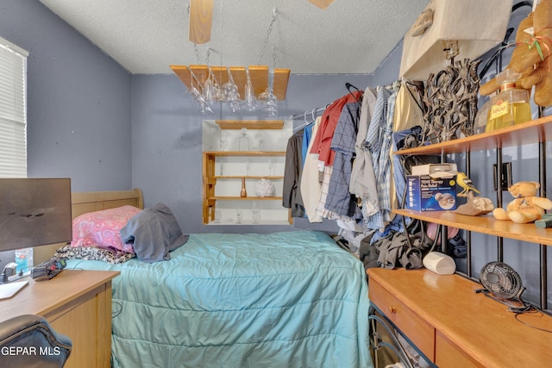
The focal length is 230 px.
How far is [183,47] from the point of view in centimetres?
224

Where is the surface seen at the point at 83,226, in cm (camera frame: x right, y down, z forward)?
(-143, 31, 174)

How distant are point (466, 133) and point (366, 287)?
3.44 ft

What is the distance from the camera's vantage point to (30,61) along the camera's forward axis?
166 centimetres

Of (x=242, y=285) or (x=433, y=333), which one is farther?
(x=242, y=285)

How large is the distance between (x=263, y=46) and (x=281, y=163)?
1302mm

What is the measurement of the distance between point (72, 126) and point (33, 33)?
2.20ft

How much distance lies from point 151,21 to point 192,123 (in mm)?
1152

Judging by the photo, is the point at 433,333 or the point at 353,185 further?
the point at 353,185

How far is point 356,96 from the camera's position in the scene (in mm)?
1794

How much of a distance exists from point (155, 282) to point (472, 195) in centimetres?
187

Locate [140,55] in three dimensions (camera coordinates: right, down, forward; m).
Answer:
(-1.40, -1.32, 2.41)

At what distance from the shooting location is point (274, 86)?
2.34m

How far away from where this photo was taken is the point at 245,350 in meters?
1.50

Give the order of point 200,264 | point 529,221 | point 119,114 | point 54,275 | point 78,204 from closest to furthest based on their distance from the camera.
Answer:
point 529,221 < point 54,275 < point 200,264 < point 78,204 < point 119,114

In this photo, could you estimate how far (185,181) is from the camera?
290 centimetres

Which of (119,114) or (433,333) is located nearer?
(433,333)

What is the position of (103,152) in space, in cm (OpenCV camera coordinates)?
(-175, -33, 239)

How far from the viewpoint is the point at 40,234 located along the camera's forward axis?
123 centimetres

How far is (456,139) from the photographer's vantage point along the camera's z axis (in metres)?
1.09

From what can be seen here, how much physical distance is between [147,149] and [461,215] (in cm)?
308

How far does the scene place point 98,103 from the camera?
2.32 meters

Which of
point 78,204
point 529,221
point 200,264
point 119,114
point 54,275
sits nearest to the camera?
point 529,221
